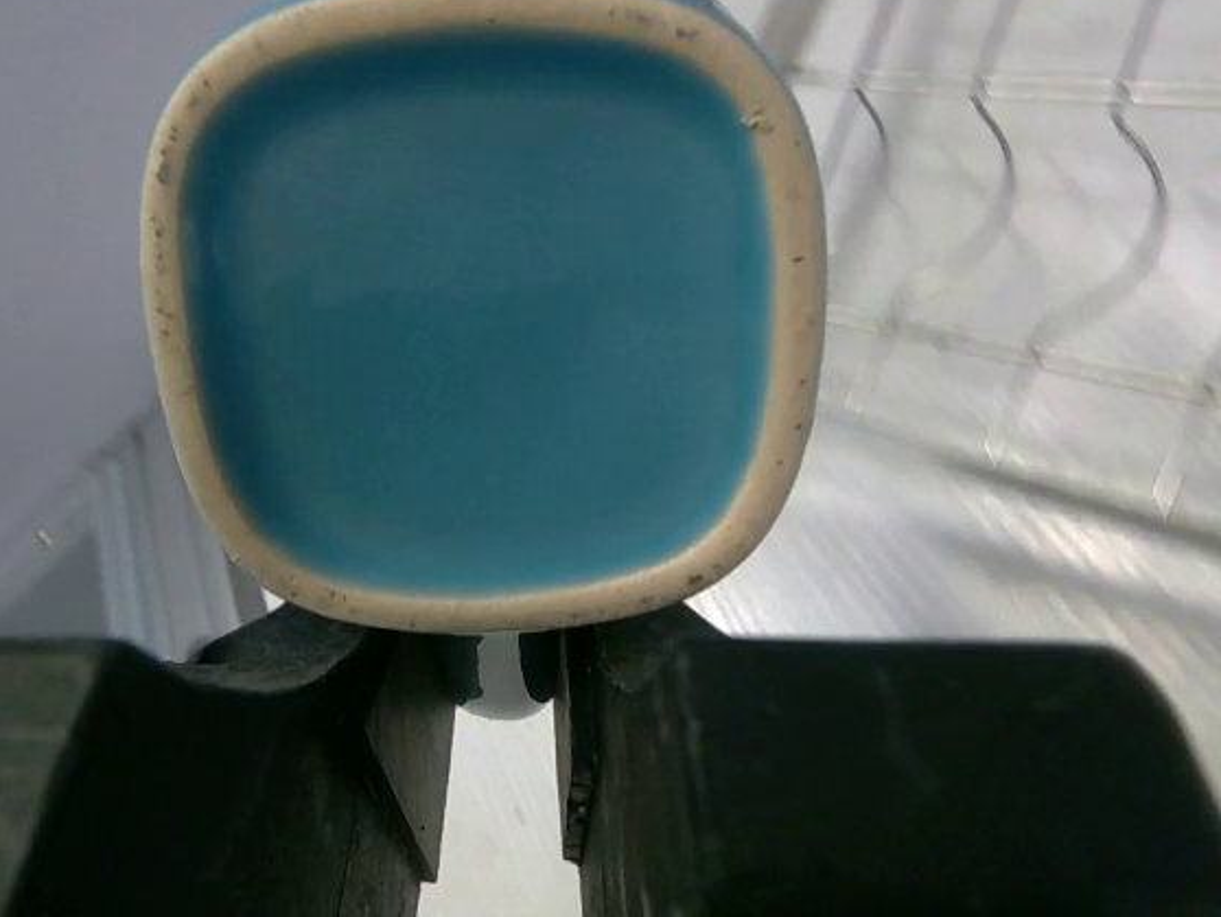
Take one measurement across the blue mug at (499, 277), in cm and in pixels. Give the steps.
Real size ≈ 5.1 cm
Opposite edges: (143, 277), (823, 277)
Apparent size = 823 - 143 = 680 px
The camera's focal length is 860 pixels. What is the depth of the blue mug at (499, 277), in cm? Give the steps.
Depth = focal length × real size / apparent size = 860 × 5.1 / 680 = 6.5 cm
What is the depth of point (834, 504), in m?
0.287
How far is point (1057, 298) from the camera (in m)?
0.272
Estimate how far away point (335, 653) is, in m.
0.074
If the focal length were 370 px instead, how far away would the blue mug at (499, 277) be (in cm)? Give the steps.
Depth = focal length × real size / apparent size = 370 × 5.1 / 680 = 2.8 cm
